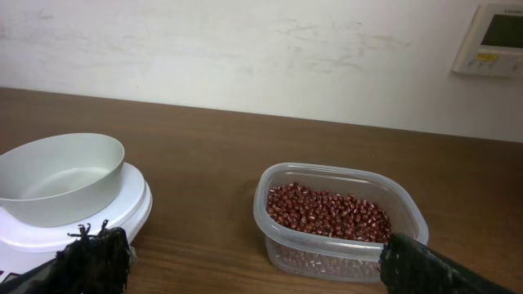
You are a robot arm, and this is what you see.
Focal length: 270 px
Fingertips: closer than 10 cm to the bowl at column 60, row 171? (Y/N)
N
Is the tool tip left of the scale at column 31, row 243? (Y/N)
N
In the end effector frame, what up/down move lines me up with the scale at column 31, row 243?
10.8 cm down
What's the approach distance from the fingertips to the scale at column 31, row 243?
10.7 cm
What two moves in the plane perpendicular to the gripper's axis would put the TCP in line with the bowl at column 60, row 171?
23.6 cm left, 8.4 cm down
